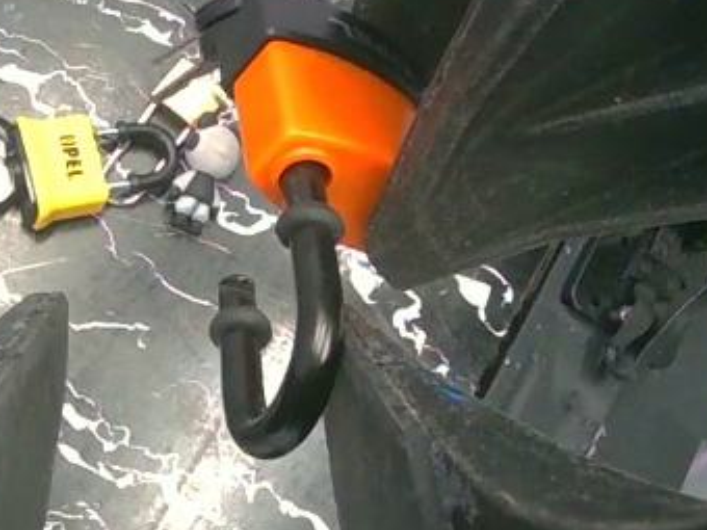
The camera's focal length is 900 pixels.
Q: the spot at (x=75, y=483) or the spot at (x=606, y=1) nearer to camera
A: Going with the spot at (x=606, y=1).
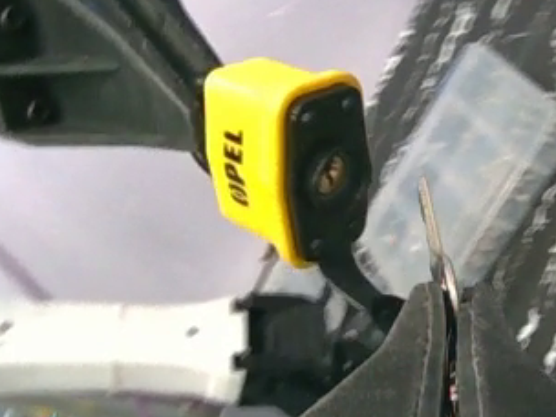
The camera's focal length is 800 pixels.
Q: the spot at (x=511, y=103) or the spot at (x=46, y=46) nearer to camera
A: Going with the spot at (x=46, y=46).
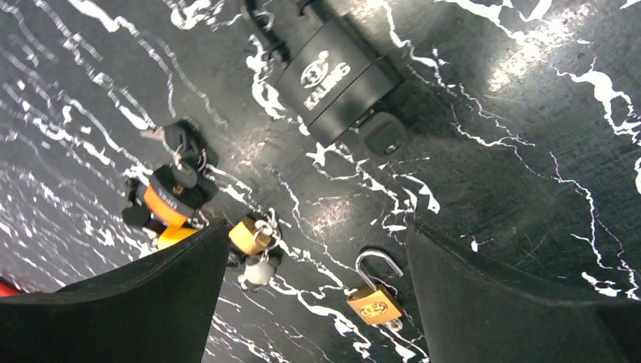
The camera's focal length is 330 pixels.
Q: the spot at (x=500, y=176) or the spot at (x=428, y=240) nearer to camera
A: Going with the spot at (x=428, y=240).
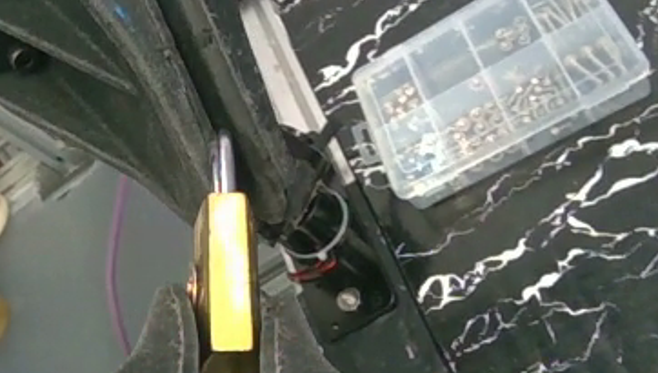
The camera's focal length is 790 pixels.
Q: the spot at (x=211, y=215) or the spot at (x=357, y=315) nearer to camera
A: Going with the spot at (x=211, y=215).
